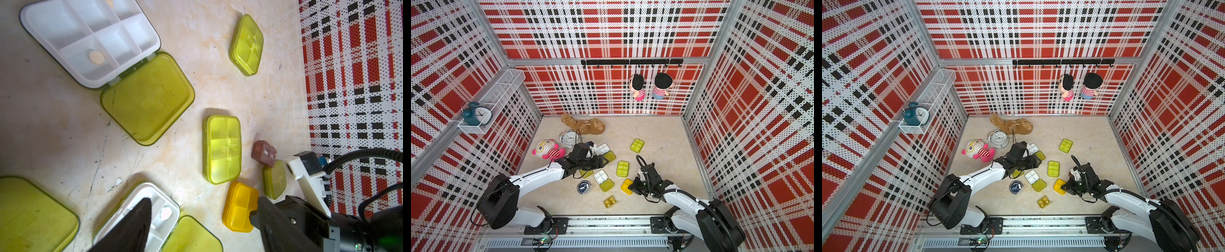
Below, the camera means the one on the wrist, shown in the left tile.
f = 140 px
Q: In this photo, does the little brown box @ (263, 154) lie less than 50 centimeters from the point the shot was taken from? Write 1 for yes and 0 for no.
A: 1
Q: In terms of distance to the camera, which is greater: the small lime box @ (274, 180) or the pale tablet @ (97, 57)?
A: My answer is the small lime box.
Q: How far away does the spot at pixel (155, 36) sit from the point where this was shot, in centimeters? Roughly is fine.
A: The camera is 16 centimeters from the spot at pixel (155, 36).
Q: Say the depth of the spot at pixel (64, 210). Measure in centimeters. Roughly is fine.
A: Maybe 12 centimeters.
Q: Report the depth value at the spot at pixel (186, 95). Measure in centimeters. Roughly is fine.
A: Approximately 20 centimeters.
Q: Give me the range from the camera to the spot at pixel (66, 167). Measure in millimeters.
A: It's roughly 124 millimeters from the lens.
